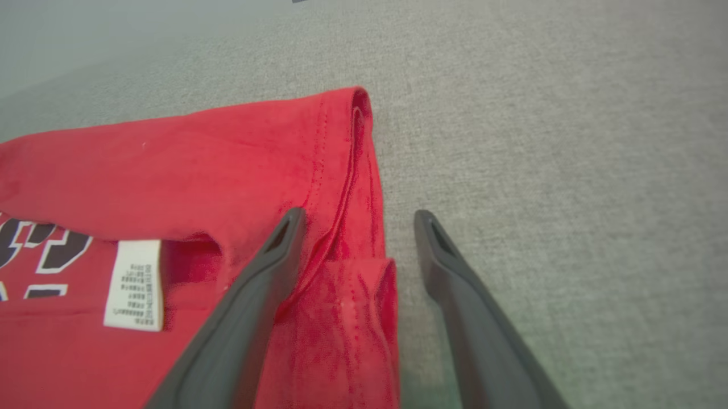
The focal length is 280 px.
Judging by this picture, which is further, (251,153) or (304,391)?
(251,153)

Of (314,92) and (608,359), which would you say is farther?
(314,92)

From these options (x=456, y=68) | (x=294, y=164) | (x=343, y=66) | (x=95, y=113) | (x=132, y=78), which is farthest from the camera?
(x=132, y=78)

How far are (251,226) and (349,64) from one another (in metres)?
0.119

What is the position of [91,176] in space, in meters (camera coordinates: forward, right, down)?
(0.141, -0.143, -0.013)

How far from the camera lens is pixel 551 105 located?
0.410 ft

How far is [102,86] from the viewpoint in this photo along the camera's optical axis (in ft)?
0.795

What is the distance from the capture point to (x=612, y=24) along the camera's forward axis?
153 millimetres

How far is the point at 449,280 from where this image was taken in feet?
0.248

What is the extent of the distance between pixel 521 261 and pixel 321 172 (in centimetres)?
8.2

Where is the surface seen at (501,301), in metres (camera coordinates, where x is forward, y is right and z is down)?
(0.087, 0.044, 0.032)

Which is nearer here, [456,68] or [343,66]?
[456,68]

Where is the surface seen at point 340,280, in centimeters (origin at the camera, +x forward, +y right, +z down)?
(9.4, -0.8, 2.7)

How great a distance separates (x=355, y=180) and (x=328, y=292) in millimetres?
47

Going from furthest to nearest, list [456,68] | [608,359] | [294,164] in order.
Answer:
1. [456,68]
2. [294,164]
3. [608,359]

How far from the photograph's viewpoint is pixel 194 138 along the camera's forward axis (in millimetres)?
141

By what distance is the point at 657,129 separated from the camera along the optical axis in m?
0.109

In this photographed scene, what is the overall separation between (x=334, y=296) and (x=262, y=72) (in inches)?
6.40

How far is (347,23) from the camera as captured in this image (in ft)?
0.688

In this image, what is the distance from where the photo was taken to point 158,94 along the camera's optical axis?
200 mm

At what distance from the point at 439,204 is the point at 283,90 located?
12.0 centimetres

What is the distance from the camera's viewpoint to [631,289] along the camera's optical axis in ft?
0.268

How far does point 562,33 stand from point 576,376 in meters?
0.175
